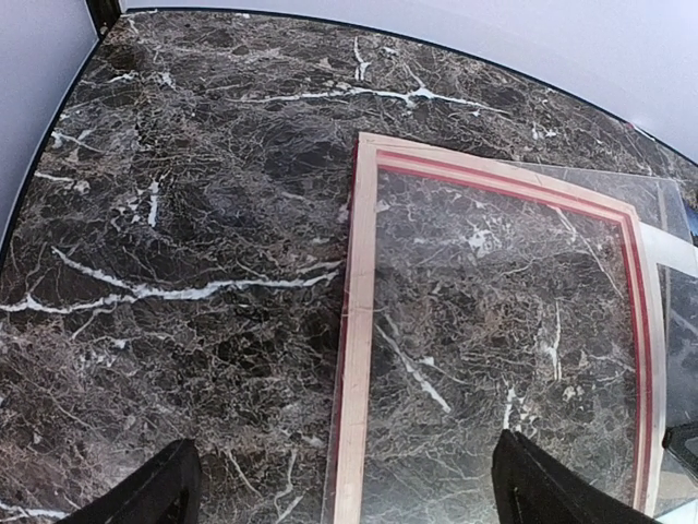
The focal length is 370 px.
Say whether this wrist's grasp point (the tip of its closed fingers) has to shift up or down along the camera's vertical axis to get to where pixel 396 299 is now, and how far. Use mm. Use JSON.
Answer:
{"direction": "up", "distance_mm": 27}

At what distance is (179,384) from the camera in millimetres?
226

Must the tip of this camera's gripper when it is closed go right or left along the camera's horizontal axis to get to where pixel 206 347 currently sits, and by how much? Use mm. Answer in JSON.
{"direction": "left", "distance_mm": 92}

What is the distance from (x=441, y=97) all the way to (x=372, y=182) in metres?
0.144

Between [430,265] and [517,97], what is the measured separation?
0.842 ft

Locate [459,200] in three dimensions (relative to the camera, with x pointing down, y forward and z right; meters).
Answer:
(-0.055, 0.310, 0.104)

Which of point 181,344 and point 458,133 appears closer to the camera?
point 181,344

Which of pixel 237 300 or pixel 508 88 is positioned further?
pixel 508 88

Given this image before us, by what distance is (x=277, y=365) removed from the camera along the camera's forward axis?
0.797 feet

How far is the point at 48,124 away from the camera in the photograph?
29.8 cm

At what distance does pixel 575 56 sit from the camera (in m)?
0.370

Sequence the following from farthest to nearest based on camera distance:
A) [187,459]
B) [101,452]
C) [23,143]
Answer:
[23,143] → [101,452] → [187,459]

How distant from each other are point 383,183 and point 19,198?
327 millimetres

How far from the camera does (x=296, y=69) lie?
32.6 cm

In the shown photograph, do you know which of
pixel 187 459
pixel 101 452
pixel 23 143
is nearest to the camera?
pixel 187 459

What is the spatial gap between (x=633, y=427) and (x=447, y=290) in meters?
0.260

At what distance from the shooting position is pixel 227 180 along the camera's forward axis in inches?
10.95

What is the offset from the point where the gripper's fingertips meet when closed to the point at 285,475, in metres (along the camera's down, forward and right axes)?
(0.087, 0.128, -0.039)

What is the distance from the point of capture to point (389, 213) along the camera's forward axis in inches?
11.54

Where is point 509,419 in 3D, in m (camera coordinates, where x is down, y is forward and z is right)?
(0.123, 0.258, 0.135)

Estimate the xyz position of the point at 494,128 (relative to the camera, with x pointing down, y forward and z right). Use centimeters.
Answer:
(-14.0, 35.0, 16.1)

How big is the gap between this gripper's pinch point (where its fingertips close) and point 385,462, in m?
0.167

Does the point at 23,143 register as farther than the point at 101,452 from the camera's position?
Yes

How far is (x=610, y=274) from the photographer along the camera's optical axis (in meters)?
0.323

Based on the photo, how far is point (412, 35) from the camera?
0.394 meters

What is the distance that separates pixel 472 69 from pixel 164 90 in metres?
0.333

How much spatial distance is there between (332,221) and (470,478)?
0.736ft
